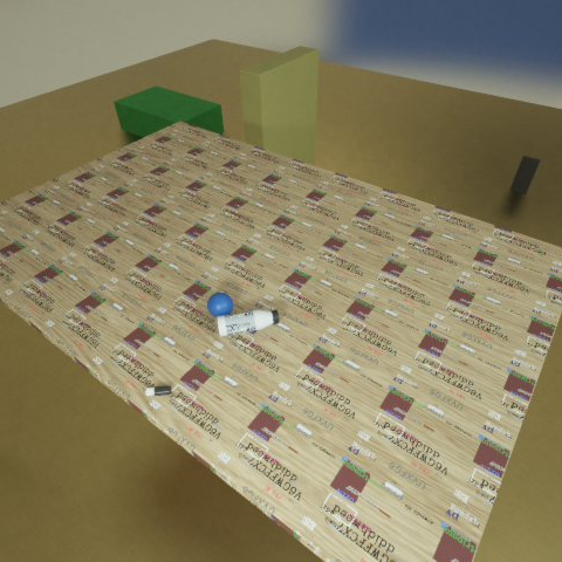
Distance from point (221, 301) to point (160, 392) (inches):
8.7
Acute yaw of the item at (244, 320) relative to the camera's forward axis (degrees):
79
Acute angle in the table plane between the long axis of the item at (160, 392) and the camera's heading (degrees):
87
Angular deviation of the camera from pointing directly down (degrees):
47
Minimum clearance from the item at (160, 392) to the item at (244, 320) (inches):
5.6
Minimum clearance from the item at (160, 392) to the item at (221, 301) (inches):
7.0
